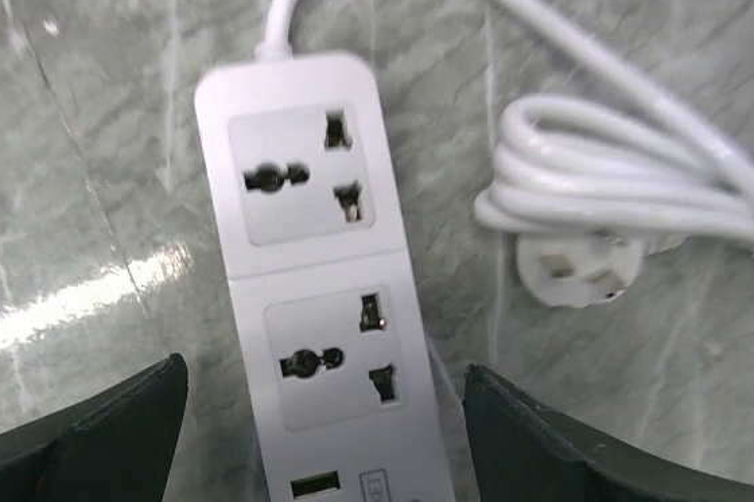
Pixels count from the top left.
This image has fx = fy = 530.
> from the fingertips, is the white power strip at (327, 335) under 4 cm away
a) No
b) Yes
b) Yes
